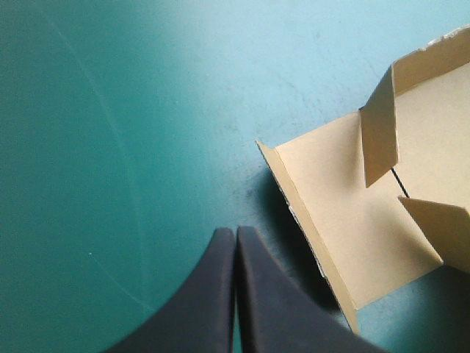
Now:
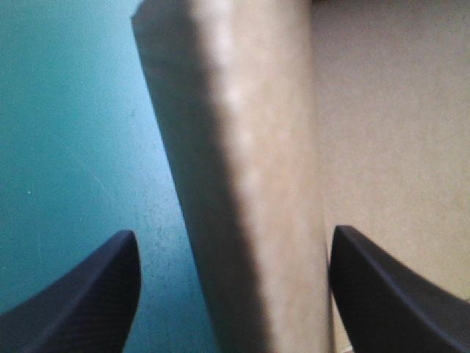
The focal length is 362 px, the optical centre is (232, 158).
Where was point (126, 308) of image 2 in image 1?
on the gripper
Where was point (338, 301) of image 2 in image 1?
on the gripper
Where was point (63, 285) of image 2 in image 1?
on the gripper
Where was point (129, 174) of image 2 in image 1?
[330, 93]
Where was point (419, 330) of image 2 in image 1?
on the gripper
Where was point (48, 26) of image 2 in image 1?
out of view
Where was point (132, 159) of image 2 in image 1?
[330, 80]
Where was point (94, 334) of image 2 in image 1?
on the gripper
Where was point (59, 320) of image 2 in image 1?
on the gripper
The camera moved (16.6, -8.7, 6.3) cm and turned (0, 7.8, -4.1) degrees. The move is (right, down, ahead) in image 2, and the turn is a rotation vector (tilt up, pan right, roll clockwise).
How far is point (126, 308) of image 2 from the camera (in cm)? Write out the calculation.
Same point in image 1: it moves with the camera, so can't triangulate
Depth by eye: about 10.7 cm
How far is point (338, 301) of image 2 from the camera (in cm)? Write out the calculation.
Same point in image 1: it moves with the camera, so can't triangulate
Depth by eye: about 11.2 cm
